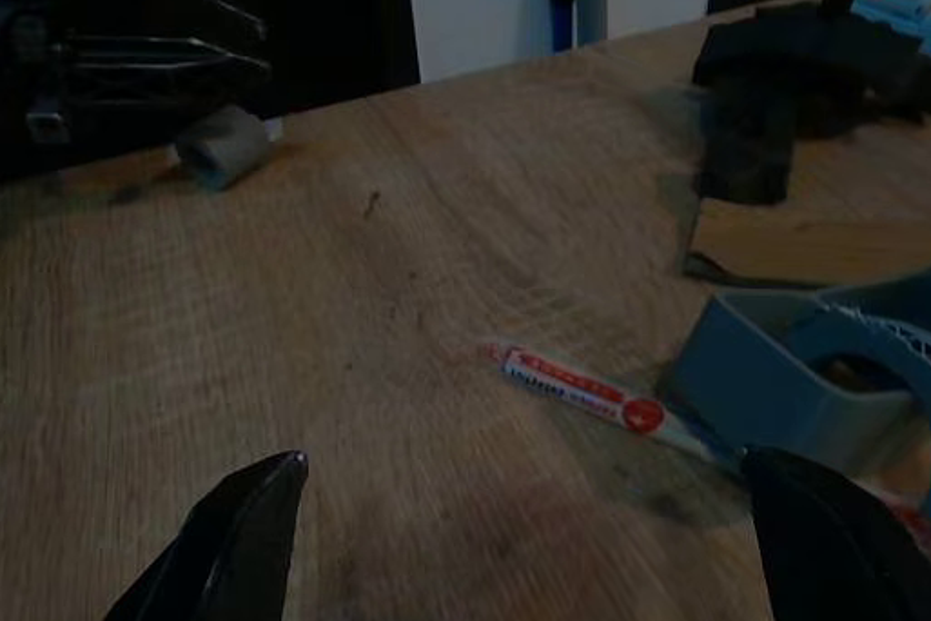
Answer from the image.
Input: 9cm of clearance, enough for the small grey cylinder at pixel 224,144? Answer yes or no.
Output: Yes
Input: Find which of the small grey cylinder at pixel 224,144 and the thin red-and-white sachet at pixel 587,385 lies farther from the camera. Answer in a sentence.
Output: Of the pair the small grey cylinder at pixel 224,144 and the thin red-and-white sachet at pixel 587,385, the one farther out is the small grey cylinder.
